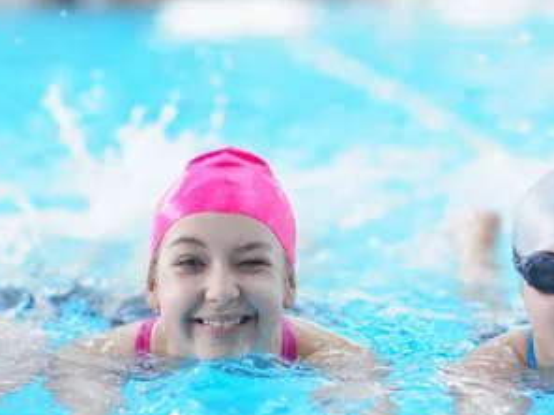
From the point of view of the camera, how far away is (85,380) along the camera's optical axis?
3.54 meters

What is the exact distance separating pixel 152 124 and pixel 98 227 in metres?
2.89

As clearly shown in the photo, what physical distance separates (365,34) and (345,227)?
810cm

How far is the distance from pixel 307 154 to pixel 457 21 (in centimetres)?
722

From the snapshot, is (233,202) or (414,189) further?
(414,189)

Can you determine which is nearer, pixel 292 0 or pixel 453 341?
pixel 453 341

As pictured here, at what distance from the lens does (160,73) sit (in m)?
11.2

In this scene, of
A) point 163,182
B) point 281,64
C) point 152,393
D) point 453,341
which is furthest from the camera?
point 281,64

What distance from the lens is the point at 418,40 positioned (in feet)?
44.5

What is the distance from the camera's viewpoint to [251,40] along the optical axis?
13882mm

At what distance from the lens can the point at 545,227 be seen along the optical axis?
3418mm

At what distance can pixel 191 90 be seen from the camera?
10.8m

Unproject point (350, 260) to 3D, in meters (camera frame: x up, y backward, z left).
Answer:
(-0.20, -5.82, -0.28)

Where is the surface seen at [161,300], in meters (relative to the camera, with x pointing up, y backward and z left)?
(-0.21, -3.45, 0.26)

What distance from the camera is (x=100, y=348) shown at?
12.4ft

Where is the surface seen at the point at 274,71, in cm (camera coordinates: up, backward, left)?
(102, -1162, 2)

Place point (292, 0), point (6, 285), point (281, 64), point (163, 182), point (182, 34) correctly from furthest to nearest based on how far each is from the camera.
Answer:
point (292, 0), point (182, 34), point (281, 64), point (163, 182), point (6, 285)

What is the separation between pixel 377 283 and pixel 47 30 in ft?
35.2

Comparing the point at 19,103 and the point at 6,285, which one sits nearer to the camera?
the point at 6,285

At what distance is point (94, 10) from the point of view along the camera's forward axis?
1951cm

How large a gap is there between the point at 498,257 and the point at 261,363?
2.24 meters

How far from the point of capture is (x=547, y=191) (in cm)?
347

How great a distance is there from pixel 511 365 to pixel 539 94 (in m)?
6.85
